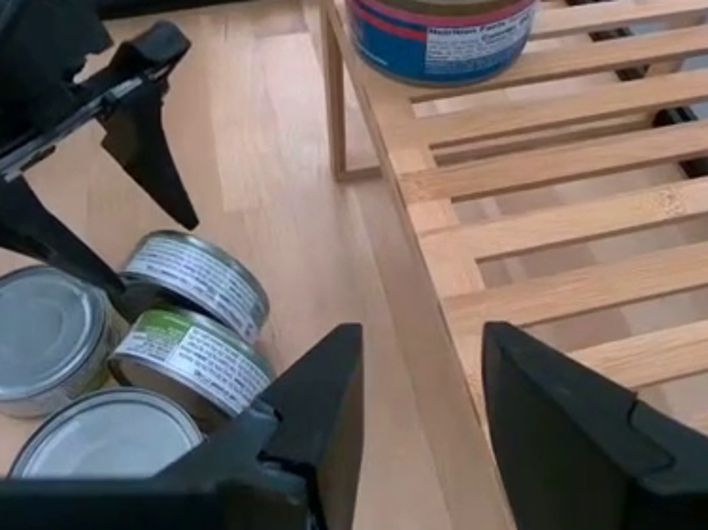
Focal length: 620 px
i need the depth for the green-labelled tuna tin near (182, 359)
[cm]
Roughly 27.9 centimeters from the viewpoint.
Compute the distance along the gripper's forward axis from the finger tips to the lid near (123, 430). [cm]
Approx. 13.2 centimeters.
If you want to line up with the lid near (123, 430), is it a left or a right move?
Confirmed: left.
